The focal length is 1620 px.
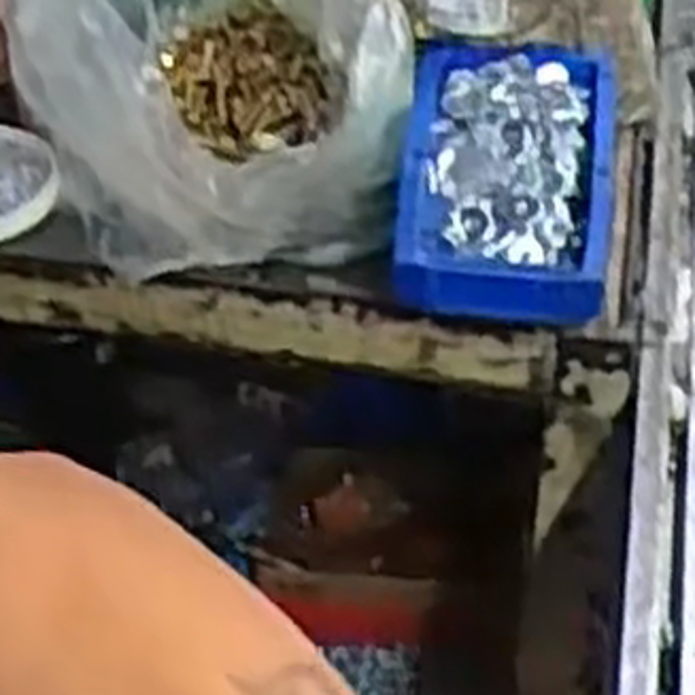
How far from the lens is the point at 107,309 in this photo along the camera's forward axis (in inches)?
31.68

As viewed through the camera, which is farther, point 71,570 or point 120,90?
point 120,90

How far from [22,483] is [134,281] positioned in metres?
0.39

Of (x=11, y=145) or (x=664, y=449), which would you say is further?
(x=11, y=145)

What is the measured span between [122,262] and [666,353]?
268mm

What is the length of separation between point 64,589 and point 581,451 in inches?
18.99

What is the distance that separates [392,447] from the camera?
1157 mm

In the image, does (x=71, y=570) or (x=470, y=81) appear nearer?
(x=71, y=570)

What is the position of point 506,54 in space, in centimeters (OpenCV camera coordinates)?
(8.1, -14.8, 83.4)

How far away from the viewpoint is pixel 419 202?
767mm

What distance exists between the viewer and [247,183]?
788 millimetres

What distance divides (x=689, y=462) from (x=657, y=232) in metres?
0.17

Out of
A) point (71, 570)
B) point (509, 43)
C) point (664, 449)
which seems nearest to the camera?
point (71, 570)

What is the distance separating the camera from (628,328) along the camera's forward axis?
777 mm

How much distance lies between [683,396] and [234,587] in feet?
1.46

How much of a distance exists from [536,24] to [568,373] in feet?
0.59

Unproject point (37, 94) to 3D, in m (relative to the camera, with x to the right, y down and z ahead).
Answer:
(-0.158, -0.128, 0.852)

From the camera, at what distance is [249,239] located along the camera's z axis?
786 mm

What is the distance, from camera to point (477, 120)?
814mm

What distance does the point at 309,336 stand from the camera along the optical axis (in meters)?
0.80

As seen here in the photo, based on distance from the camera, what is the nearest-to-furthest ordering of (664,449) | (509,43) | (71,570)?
(71,570)
(664,449)
(509,43)

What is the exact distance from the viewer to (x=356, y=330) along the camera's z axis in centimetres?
78.8

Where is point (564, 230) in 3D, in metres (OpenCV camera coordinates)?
(0.102, -0.055, 0.766)
